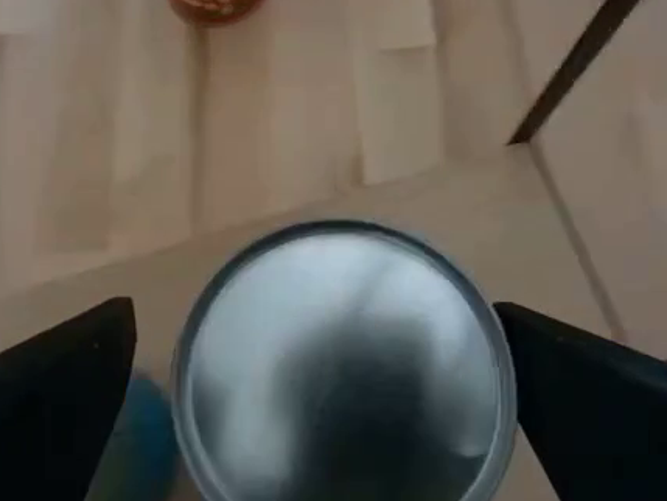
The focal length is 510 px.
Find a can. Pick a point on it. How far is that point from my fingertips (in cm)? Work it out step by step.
Where the fingertips would meet: at (325, 329), depth ≈ 11.0 cm
Can: at (345, 397), depth ≈ 9.6 cm
Forward = object depth - fingertip depth = 9.6 - 11.0 = -1.4 cm
Right of the fingertips ≈ 0.3 cm
Down from the fingertips ≈ 1.1 cm
Straight-line distance = sqrt(forward^2 + right^2 + down^2) = sqrt((-1.4)^2 + 0.3^2 + 1.1^2) = 1.8 cm
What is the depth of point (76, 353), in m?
0.08
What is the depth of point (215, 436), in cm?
9.5
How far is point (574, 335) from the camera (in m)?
0.09
